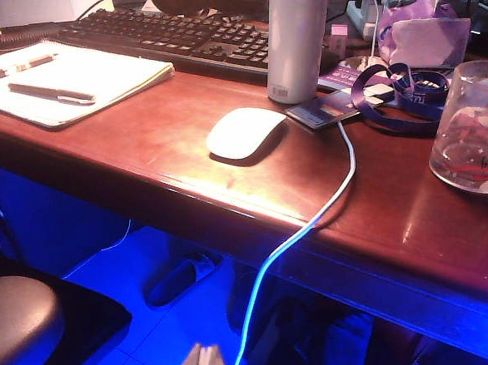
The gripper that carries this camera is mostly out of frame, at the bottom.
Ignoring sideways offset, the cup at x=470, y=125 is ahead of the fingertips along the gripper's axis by 227 millimetres.
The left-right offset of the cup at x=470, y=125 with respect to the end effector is 186 millimetres right.
